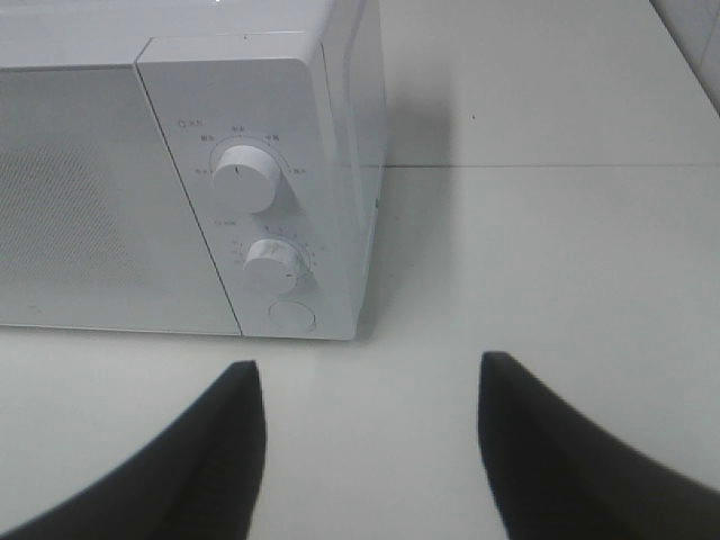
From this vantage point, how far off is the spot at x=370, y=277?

354 mm

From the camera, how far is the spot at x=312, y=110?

223 mm

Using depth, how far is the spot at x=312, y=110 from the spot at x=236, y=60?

33 mm

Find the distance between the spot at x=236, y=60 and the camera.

211 mm

